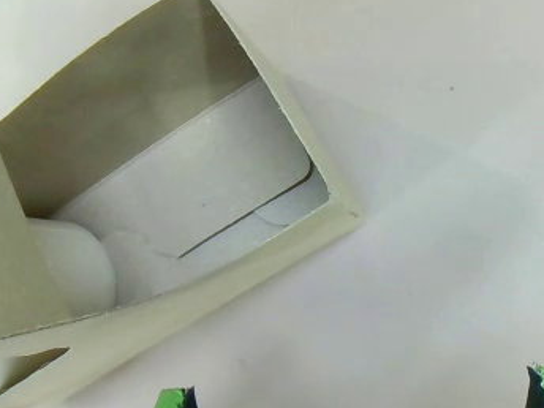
* **camera range to the spot at pixel column 263, row 366:** 9.6in.
* **the spot at pixel column 192, row 149 observed depth:** 10.5in.
* **the spot at pixel column 513, row 340 z-depth:** 8.6in.
* **point-to-point distance the spot at pixel column 263, row 366–the spot at pixel column 285, row 285:** 1.5in.
* **estimated 3D distance, the spot at pixel column 351, row 294 to the spot at pixel column 513, row 340:** 2.8in.
* **viewer distance to the spot at pixel column 351, row 294:** 9.4in.
